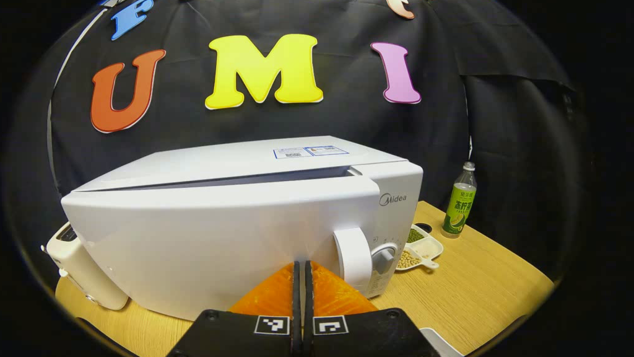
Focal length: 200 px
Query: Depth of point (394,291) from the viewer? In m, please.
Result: 0.271
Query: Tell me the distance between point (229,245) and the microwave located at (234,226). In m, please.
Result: 0.019
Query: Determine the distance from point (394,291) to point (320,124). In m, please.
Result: 0.518
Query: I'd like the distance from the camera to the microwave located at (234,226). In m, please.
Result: 0.119
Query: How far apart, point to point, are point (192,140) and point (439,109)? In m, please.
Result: 0.867
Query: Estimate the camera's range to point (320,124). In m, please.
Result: 0.572
